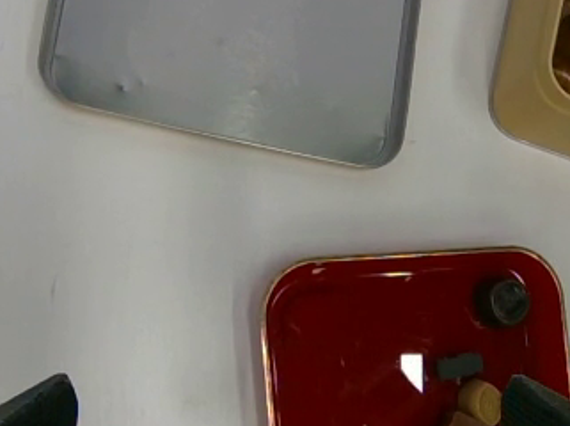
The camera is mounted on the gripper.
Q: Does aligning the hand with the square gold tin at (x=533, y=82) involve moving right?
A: yes
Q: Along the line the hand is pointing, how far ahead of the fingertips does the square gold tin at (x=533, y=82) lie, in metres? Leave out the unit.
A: 0.233
